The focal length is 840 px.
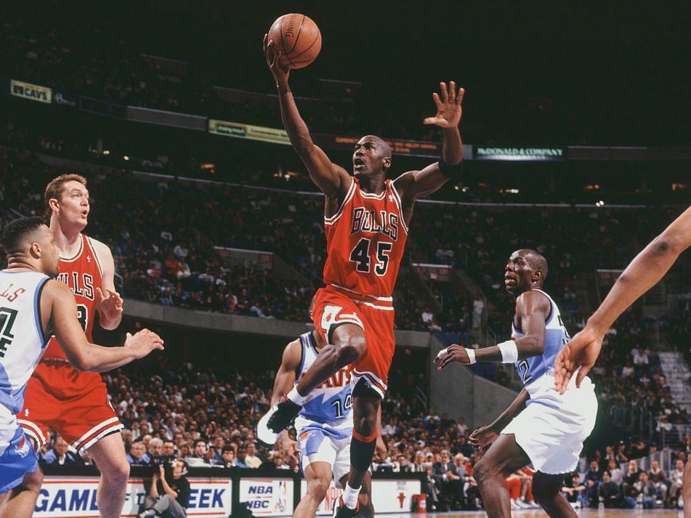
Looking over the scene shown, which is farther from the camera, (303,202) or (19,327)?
(303,202)

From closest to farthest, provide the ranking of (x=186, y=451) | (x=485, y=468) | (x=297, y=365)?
1. (x=485, y=468)
2. (x=297, y=365)
3. (x=186, y=451)

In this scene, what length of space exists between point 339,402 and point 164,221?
837 inches

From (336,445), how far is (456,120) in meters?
3.14

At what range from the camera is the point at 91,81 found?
2913 cm

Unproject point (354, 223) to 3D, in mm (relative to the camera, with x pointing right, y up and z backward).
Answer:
(68, 276, -6558)

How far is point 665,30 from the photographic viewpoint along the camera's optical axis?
32334mm

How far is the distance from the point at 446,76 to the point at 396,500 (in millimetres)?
24538

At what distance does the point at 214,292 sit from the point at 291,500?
38.4 ft

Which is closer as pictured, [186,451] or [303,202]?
[186,451]

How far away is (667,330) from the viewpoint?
95.2 feet

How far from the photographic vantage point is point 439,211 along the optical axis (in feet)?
114

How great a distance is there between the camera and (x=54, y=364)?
18.5 feet

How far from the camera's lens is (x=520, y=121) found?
36031 mm

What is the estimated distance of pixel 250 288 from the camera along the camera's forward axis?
2664 centimetres

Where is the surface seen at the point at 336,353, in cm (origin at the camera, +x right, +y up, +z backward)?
(-7, -67, -603)

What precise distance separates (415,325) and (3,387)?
24.4 metres

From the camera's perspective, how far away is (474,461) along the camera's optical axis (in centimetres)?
1959

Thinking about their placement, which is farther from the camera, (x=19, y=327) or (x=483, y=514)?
(x=483, y=514)

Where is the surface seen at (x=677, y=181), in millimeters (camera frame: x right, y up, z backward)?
(14348, 3328, -36382)

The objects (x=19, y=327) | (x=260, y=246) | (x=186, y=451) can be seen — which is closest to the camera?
(x=19, y=327)

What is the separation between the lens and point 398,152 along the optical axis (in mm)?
33857

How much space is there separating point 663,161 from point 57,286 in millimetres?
33570
